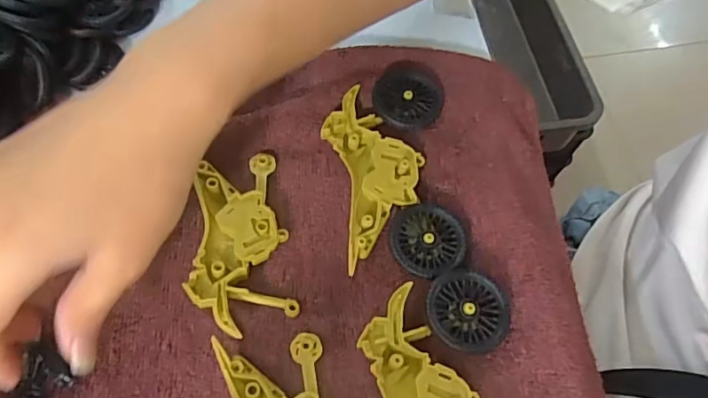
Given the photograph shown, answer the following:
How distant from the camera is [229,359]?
22.8 centimetres

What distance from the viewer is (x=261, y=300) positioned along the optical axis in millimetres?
248

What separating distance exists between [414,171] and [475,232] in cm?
4.4

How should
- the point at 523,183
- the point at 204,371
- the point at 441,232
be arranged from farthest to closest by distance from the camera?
the point at 523,183 → the point at 441,232 → the point at 204,371

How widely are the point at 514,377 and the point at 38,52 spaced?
305 millimetres

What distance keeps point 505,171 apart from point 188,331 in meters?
0.186

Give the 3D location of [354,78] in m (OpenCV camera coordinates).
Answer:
(-0.001, -0.071, 0.309)

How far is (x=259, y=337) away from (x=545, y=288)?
14.0cm

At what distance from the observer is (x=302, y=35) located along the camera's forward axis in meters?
0.230

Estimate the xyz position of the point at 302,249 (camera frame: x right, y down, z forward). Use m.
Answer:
(-0.027, 0.026, 0.265)

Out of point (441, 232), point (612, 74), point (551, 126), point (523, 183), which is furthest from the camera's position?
point (612, 74)

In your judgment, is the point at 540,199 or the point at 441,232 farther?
the point at 540,199

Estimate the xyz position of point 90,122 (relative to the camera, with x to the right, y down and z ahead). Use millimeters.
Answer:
(-96, -28, 182)

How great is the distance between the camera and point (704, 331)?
1.016ft

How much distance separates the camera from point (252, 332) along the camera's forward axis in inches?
9.57

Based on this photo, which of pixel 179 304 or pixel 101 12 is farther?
pixel 101 12

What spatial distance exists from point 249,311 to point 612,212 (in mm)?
298

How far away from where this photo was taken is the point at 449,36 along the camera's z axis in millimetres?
335

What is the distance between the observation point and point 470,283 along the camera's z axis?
0.249 metres

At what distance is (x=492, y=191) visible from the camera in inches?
11.14

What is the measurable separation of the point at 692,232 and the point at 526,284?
0.285ft

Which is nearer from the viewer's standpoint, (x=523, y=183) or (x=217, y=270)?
(x=217, y=270)

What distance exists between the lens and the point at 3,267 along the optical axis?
0.536ft
